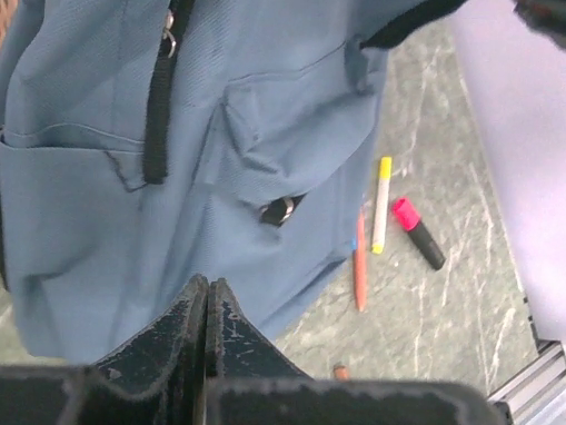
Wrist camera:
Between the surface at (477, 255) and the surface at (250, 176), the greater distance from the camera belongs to the surface at (477, 255).
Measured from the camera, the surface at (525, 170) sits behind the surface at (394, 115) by 14 centimeters.
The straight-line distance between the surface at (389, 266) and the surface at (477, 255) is 19 centimeters.
